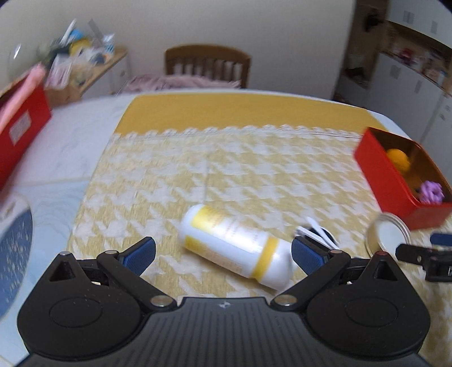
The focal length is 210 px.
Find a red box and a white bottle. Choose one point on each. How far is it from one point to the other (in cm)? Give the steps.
Red box: pixel (394, 190), depth ≈ 23.1 cm
White bottle: pixel (250, 253), depth ≈ 16.6 cm
Difference across the image ≈ 23.0 cm
Depth difference = 23.1 − 16.6 = 6.5 cm
Straight-line distance = √(difference across the image² + depth difference²) = √(23.0² + 6.5²) = 23.9 cm
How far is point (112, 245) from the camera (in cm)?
20.3
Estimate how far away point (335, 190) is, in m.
0.281
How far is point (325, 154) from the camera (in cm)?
33.8
